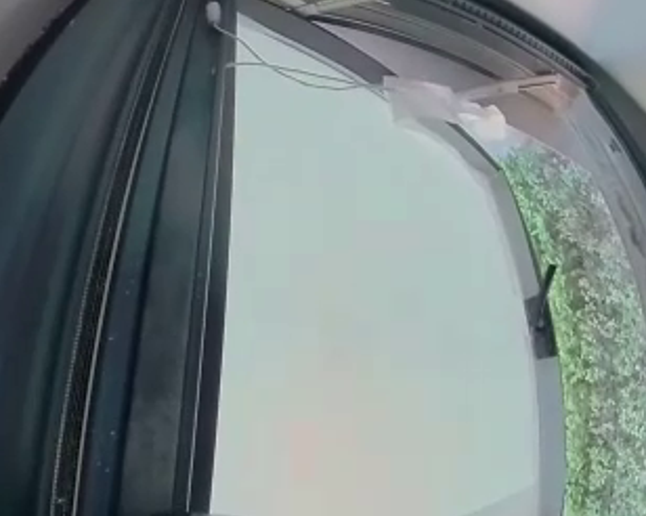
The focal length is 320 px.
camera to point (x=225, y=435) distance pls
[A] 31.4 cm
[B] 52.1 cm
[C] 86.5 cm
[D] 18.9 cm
[D]
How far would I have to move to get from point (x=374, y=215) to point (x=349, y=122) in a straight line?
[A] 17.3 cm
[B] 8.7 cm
[A]
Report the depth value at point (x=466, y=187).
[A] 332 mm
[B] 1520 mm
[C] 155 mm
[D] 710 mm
[D]
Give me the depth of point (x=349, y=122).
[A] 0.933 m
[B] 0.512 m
[B]
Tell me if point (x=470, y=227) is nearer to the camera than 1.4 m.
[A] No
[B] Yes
[B]
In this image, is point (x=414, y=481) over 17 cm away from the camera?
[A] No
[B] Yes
[B]
